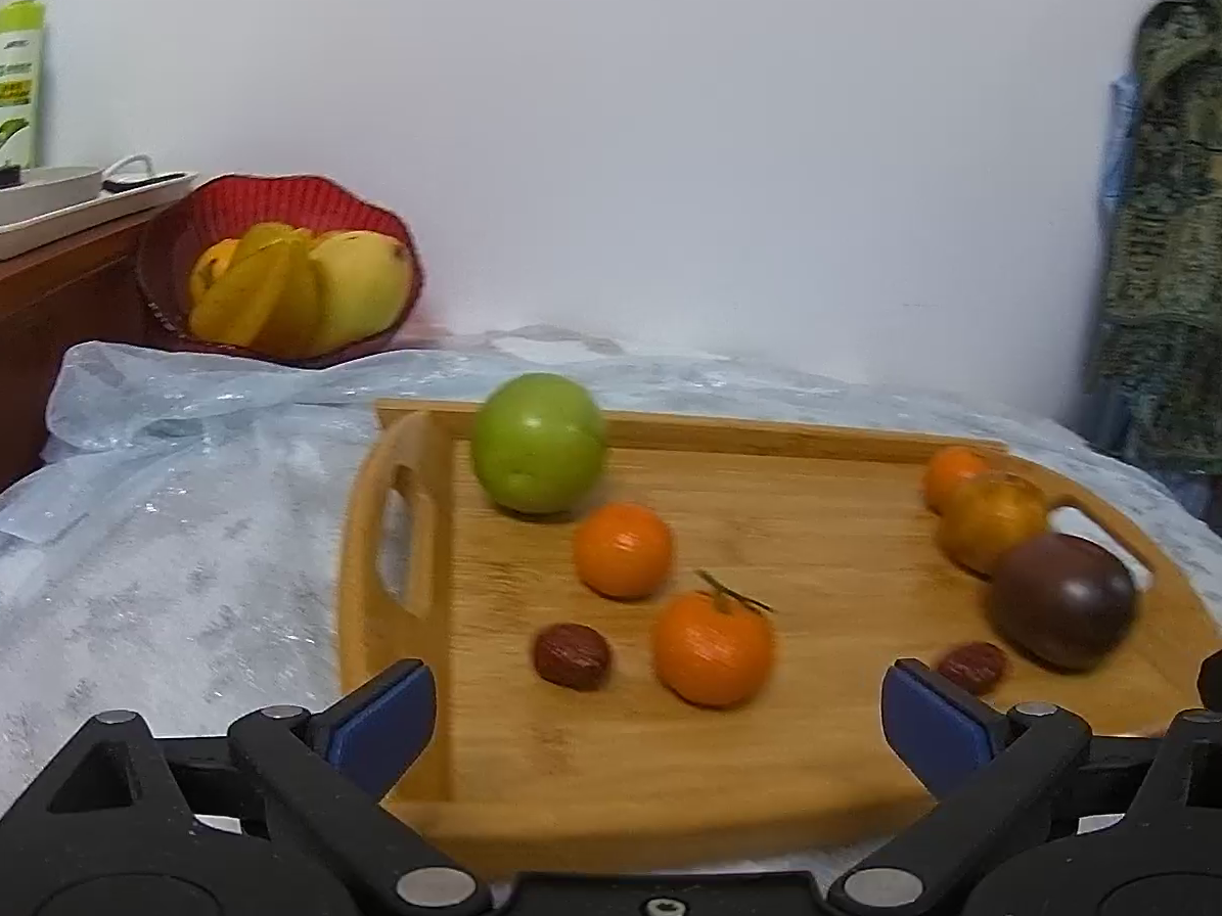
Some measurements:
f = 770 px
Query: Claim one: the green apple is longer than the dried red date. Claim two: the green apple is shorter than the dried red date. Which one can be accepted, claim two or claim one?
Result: Claim one
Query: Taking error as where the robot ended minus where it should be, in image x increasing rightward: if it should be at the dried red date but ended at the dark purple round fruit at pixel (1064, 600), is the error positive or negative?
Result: Positive
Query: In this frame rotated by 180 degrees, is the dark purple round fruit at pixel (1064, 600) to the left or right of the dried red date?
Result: Left
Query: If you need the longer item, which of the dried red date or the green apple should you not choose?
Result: The dried red date
